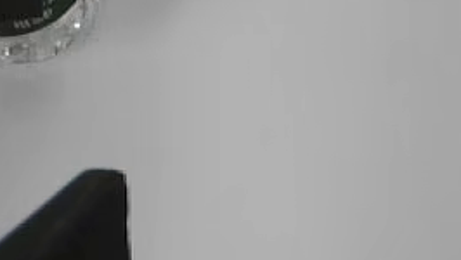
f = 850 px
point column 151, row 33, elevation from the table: 0.0 cm
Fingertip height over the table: 23.2 cm
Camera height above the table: 34.4 cm
